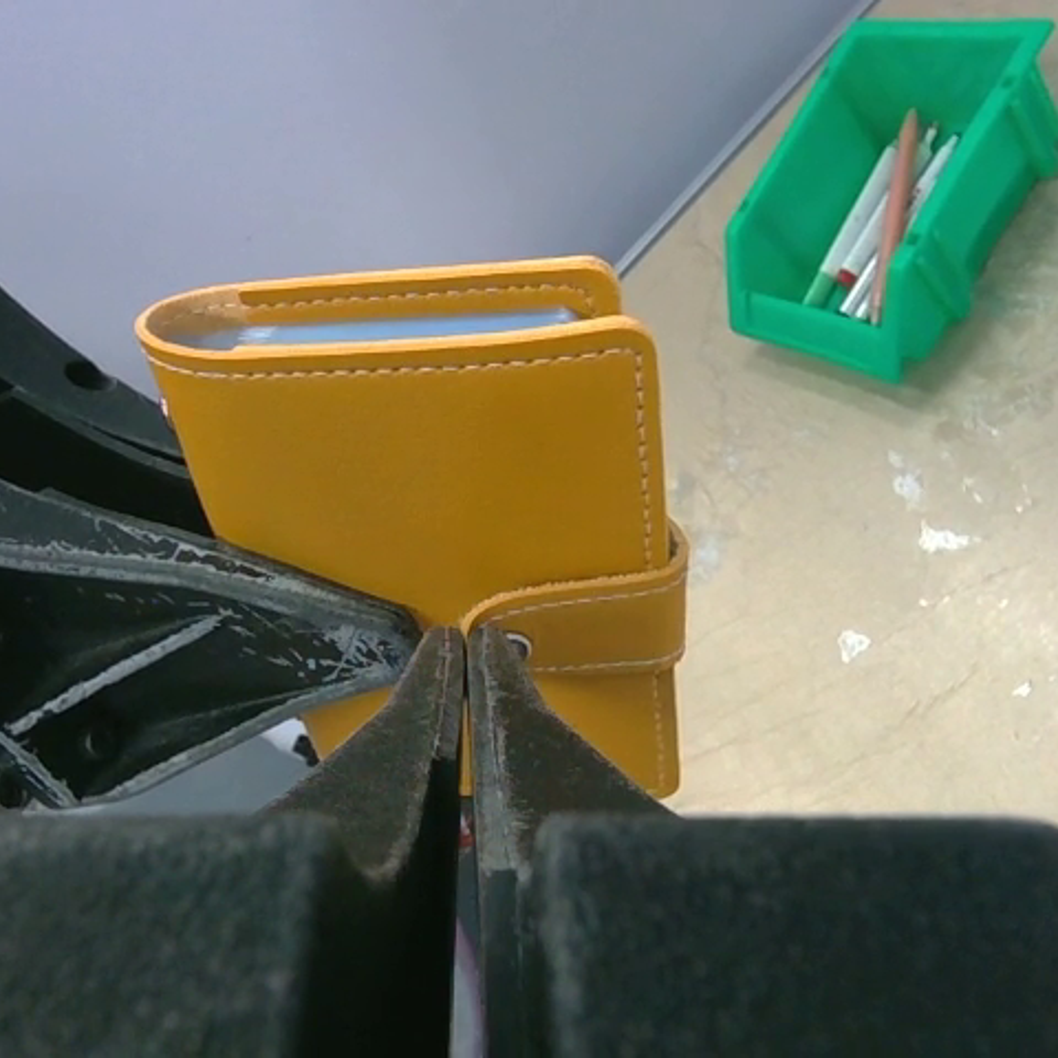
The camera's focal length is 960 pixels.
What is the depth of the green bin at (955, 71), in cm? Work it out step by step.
Real size ≈ 13.2 cm
Opposite edges: (795, 117), (997, 239)
Size in the image = √((997 - 795)² + (239 - 117)²) = 236 px
Distance = focal length × real size / size in the image = 960 × 13.2 / 236 = 53.7 cm
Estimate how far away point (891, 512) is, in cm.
51.6
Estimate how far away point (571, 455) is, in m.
0.132
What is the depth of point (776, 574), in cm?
55.0
